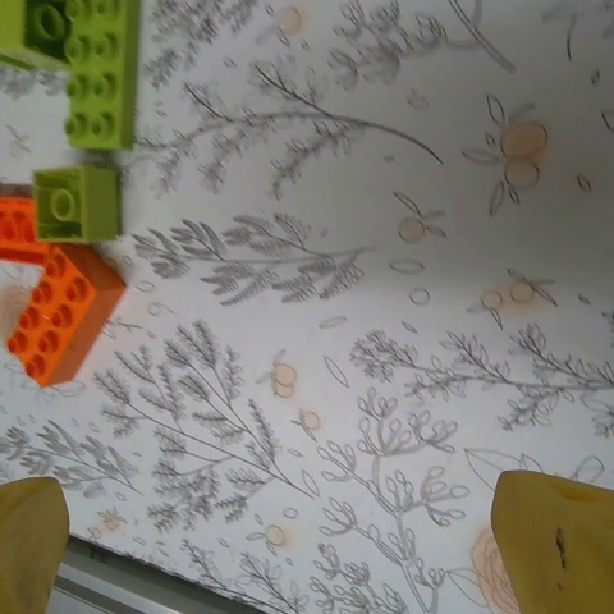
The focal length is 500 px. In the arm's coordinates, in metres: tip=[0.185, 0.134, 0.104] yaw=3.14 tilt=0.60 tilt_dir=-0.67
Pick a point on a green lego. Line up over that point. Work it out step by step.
Green lego: at (74, 197)
Going straight down, the gripper lands at: (404, 386)
Gap right in the image: about -0.135 m
Gap up in the image: about 0.074 m
Image right, in the arm's axes = (cos(yaw), sin(yaw)) = (cos(3.14), sin(3.14)) = (-1.000, 0.002)
Image up, in the arm's axes = (-sin(yaw), cos(yaw)) = (-0.002, -1.000)
Move = gap right * image right + gap up * image up = -0.135 * (-1.000, 0.002) + 0.074 * (-0.002, -1.000) = (0.135, -0.074) m
Target = tip + move = (0.185, 0.134) + (0.135, -0.074) = (0.320, 0.060) m
Length of the move = sqrt(0.135^2 + (-0.074)^2) = 0.154 m
Lined up before moving (within 0.02 m)? 0.154 >= 0.02, so no
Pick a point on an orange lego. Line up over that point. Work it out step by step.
Orange lego: at (74, 297)
Going straight down, the gripper lands at: (404, 386)
Gap right in the image: about -0.139 m
Gap up in the image: about 0.031 m
Image right, in the arm's axes = (cos(yaw), sin(yaw)) = (cos(3.14), sin(3.14)) = (-1.000, 0.002)
Image up, in the arm's axes = (-sin(yaw), cos(yaw)) = (-0.002, -1.000)
Move = gap right * image right + gap up * image up = -0.139 * (-1.000, 0.002) + 0.031 * (-0.002, -1.000) = (0.139, -0.031) m
Target = tip + move = (0.185, 0.134) + (0.139, -0.031) = (0.324, 0.103) m
Length of the move = sqrt(0.139^2 + (-0.031)^2) = 0.142 m
Lined up before moving (within 0.02 m)? 0.142 >= 0.02, so no
